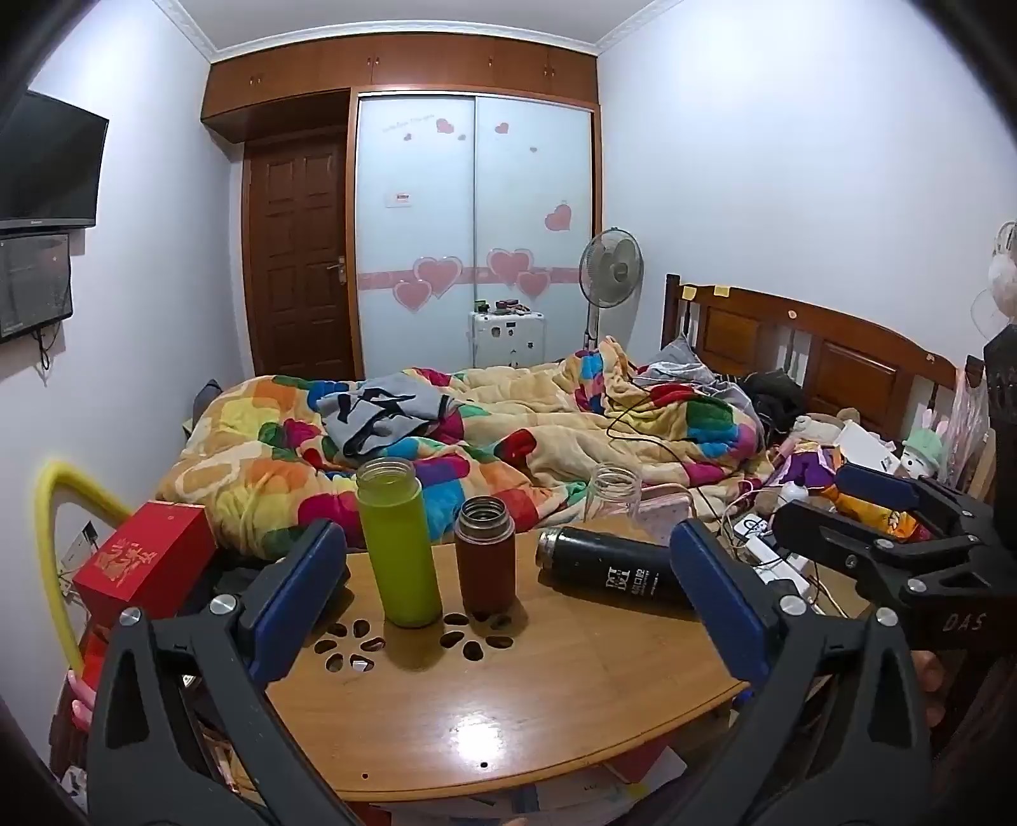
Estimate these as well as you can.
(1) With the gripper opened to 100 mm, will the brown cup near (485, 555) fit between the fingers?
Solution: yes
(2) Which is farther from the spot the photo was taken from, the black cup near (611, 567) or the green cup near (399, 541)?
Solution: the black cup
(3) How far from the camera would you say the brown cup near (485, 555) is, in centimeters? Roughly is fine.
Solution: 35 cm
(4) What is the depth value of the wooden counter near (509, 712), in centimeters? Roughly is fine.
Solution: 27 cm
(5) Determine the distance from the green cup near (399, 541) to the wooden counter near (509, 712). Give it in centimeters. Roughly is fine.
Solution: 19 cm
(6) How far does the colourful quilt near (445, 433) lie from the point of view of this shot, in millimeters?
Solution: 944 mm
